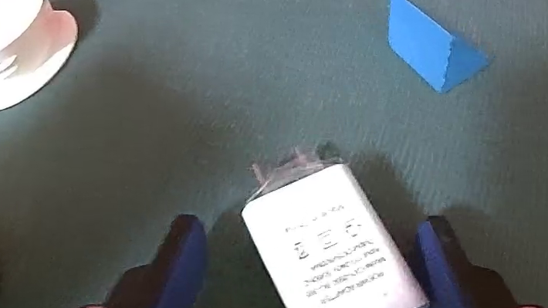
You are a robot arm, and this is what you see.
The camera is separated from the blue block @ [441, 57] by 147 mm.
